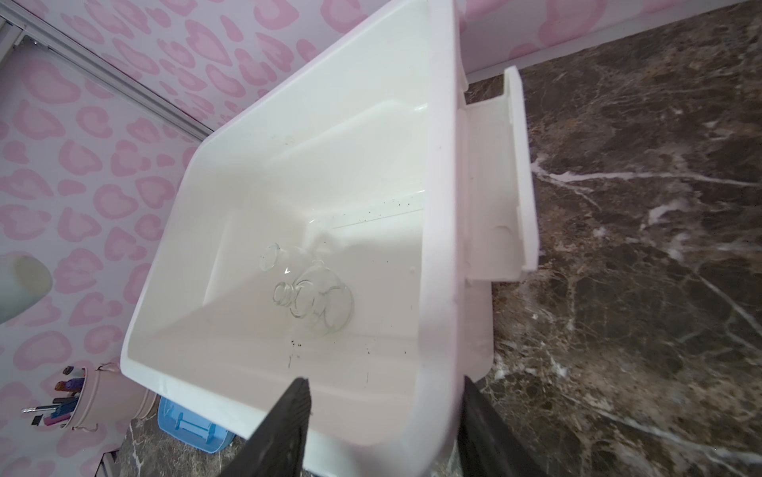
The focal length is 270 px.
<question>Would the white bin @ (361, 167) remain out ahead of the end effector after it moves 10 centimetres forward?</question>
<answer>yes</answer>
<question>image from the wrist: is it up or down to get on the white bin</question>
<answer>To point right at the white bin, the image-frame shift for the gripper is up.</answer>
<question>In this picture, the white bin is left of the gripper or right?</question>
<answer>In this image, the white bin sits on the gripper's left.</answer>
